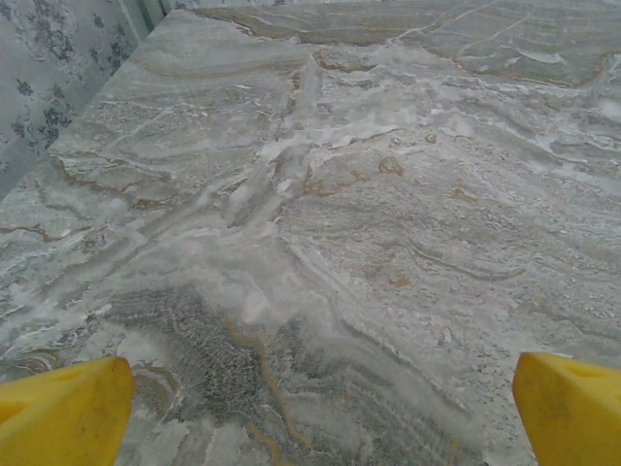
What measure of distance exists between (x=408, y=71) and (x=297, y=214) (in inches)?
5.94

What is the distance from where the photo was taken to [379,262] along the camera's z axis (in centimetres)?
17.9

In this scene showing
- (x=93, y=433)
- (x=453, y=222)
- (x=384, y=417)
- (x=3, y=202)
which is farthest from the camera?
(x=3, y=202)

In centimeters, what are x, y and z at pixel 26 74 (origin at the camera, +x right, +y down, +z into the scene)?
(-23.2, -12.8, 30.2)

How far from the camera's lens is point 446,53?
28.4cm

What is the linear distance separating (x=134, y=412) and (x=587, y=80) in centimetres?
31.8

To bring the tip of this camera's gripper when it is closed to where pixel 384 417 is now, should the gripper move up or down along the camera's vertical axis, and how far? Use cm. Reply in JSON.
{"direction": "down", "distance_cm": 3.2}

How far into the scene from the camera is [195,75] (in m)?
0.303

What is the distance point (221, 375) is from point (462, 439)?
0.093 metres

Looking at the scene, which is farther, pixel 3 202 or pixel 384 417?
pixel 3 202

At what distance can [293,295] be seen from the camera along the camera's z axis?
0.173 m

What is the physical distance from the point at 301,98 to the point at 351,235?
126mm

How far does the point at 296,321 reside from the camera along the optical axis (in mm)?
165

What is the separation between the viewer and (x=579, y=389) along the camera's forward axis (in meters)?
0.071

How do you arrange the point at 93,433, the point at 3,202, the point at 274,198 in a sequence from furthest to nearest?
the point at 3,202
the point at 274,198
the point at 93,433

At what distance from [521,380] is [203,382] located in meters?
0.116

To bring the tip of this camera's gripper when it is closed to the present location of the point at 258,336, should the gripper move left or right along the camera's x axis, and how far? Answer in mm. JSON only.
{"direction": "left", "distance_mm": 25}

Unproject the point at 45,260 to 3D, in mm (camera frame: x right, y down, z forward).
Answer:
(-144, 14, 201)

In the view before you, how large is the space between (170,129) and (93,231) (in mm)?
90

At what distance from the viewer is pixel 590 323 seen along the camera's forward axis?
150 millimetres

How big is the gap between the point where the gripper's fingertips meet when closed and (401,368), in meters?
0.066

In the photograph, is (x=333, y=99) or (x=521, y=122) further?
(x=333, y=99)

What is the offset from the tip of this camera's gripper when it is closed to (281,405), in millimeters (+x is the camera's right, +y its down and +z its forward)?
(-14, 30, 51)

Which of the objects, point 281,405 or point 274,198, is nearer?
point 281,405

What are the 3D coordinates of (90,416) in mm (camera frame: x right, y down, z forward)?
(-47, 38, 78)

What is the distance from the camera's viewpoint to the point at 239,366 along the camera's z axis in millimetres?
156

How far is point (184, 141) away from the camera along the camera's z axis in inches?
9.91
